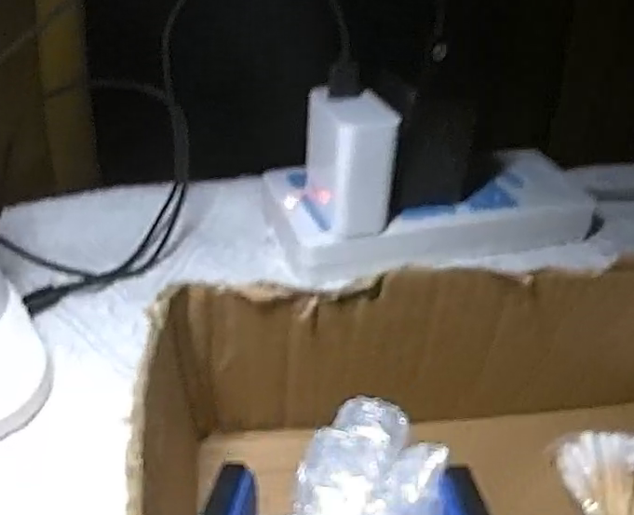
<question>Of the point at [447, 292] and the point at [369, 107], which is a longer way from the camera? Tell me briefly.</question>
<answer>the point at [369, 107]</answer>
<question>Tell me the distance from the camera to the point at [96, 464]. Tell me briefly.</question>
<answer>It's 7.2 inches away.</answer>
<question>Please tell me whether the point at [585, 437] or the point at [101, 62] is farther from the camera. Tell me briefly.</question>
<answer>The farther one is the point at [101, 62].</answer>
<question>Of the two, the point at [375, 374] and the point at [69, 326], which one is farther back? Tell me briefly.</question>
<answer>I think the point at [69, 326].</answer>
